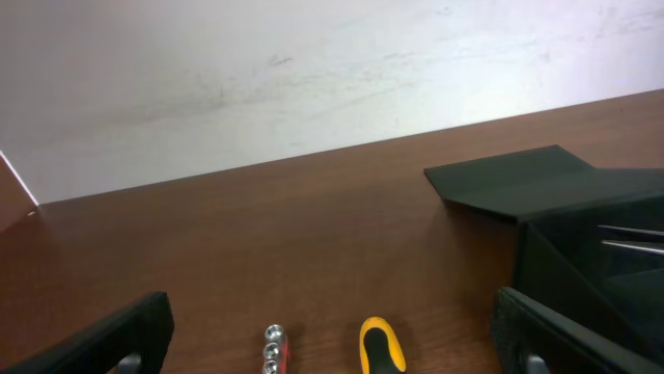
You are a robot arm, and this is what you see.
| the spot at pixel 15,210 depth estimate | 58.8 centimetres |
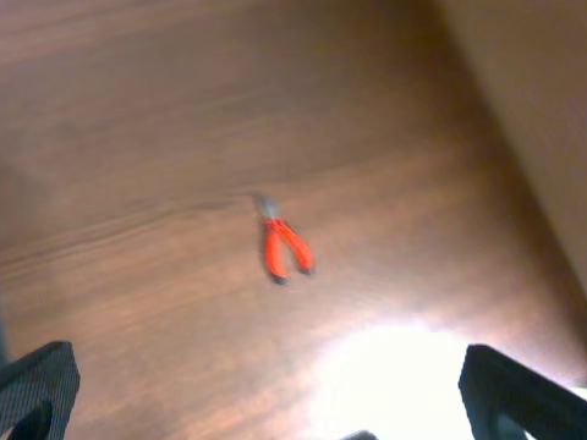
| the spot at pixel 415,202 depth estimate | 55.1 centimetres |
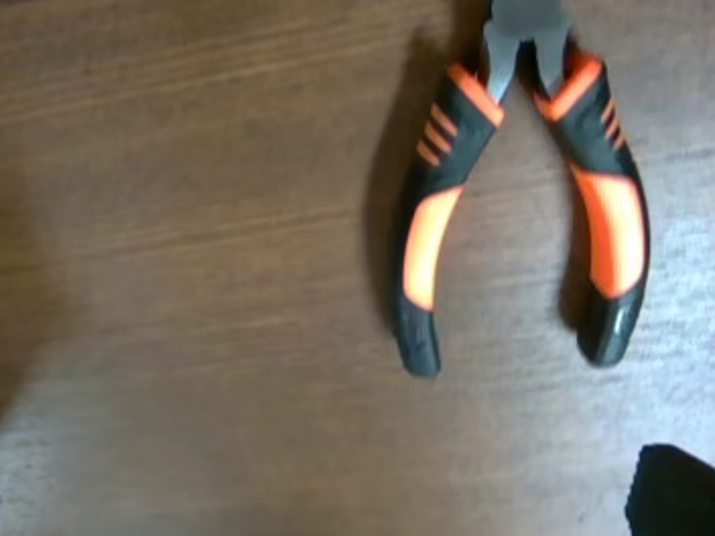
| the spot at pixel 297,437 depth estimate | 23.1 centimetres |
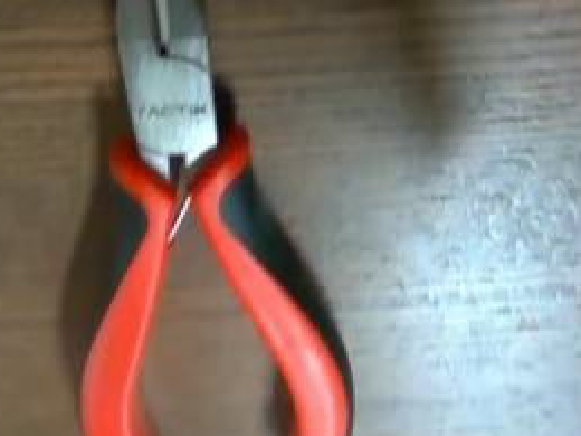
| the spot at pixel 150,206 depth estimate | 10.9 centimetres |
